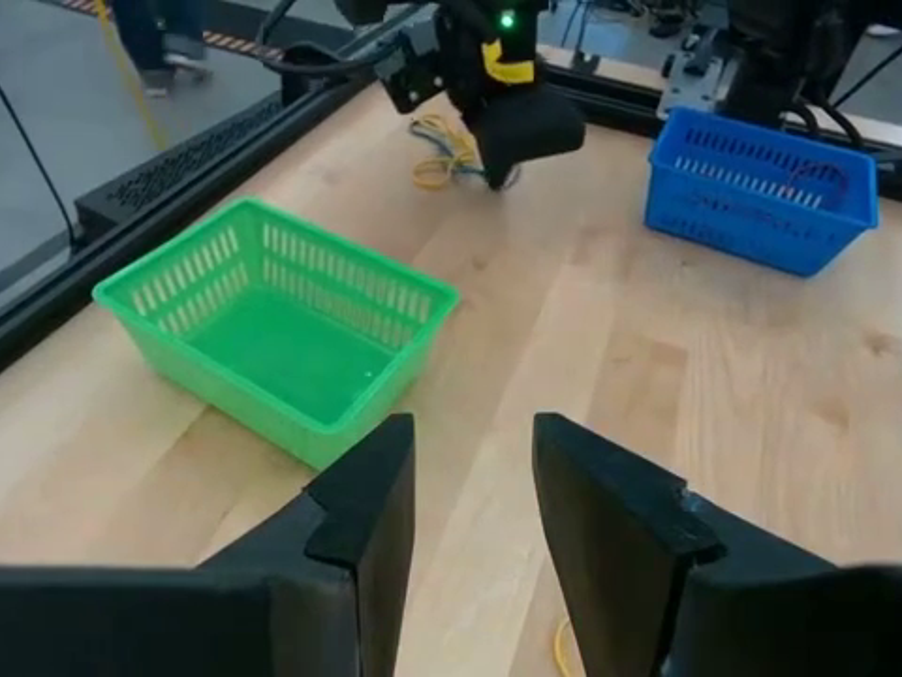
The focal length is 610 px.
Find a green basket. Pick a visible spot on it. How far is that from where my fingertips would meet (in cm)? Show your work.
Where the fingertips would meet: at (475, 451), depth ≈ 11.0 cm
Green basket: at (273, 316), depth ≈ 37.3 cm
Forward = object depth - fingertip depth = 37.3 - 11.0 = 26.3 cm
Right of the fingertips ≈ -9.9 cm
Down from the fingertips ≈ -3.6 cm
Straight-line distance = √(forward² + right² + down²) = √(26.3² + (-9.9)² + (-3.6)²) = 28.3 cm
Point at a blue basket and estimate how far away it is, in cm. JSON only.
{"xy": [765, 213], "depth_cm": 41.9}
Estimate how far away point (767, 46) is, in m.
0.505
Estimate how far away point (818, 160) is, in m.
0.476
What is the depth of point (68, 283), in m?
0.360
